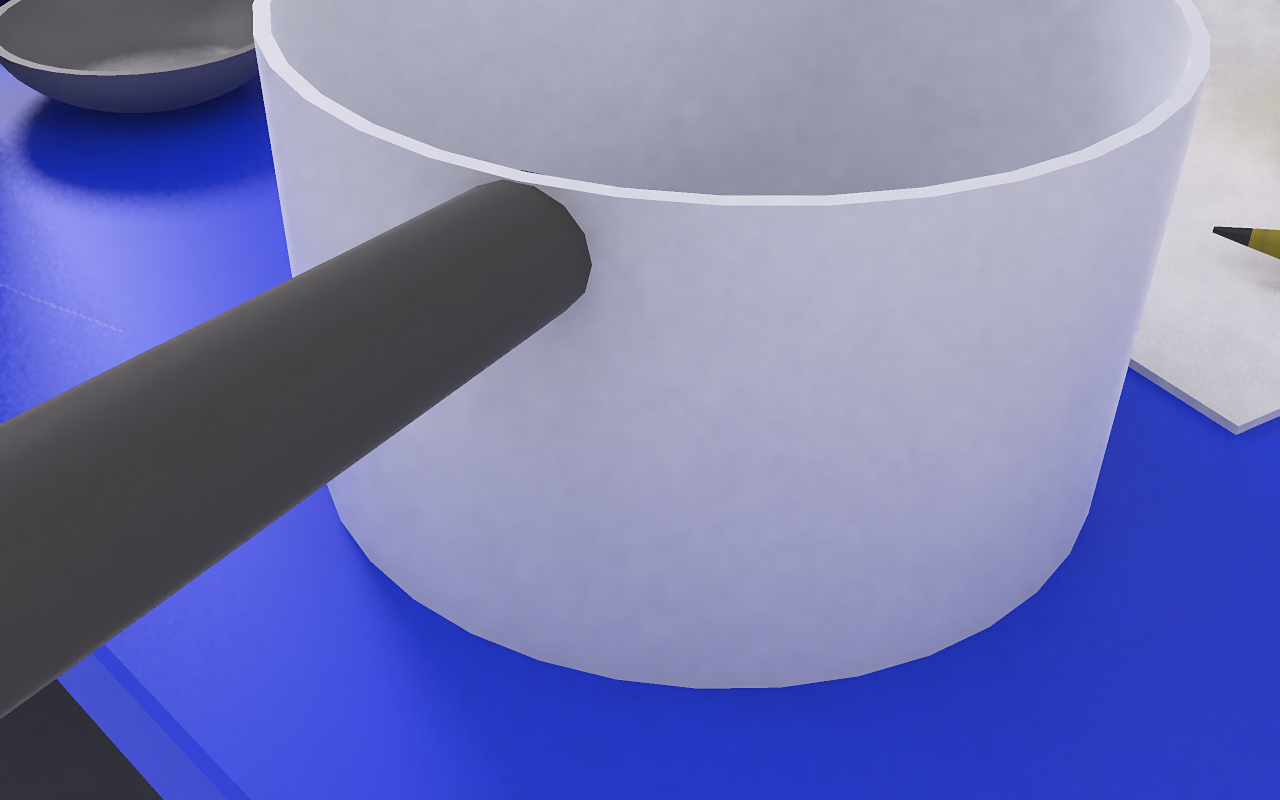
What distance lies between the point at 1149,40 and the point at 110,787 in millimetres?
1071

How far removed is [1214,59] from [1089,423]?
11.07 inches

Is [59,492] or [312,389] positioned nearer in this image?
[59,492]

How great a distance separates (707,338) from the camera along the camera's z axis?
8.77 inches

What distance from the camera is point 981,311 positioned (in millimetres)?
229

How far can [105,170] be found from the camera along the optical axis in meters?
0.427

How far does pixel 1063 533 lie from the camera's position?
0.286 m

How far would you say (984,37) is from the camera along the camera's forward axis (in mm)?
340

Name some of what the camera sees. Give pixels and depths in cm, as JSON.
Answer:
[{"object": "bowl", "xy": [129, 48], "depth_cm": 49.0}]

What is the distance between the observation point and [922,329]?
227 mm

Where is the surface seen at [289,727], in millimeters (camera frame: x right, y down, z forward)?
(-59, 55, 257)

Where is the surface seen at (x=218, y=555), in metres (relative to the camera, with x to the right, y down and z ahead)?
(-0.041, 0.015, 0.149)

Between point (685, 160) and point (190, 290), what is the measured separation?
12.7cm

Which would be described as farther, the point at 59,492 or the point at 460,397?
the point at 460,397

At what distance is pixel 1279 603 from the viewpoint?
28.6cm

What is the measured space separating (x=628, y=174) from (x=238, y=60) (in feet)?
0.435

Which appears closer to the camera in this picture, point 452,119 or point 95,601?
point 95,601

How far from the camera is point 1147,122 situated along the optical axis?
235 mm
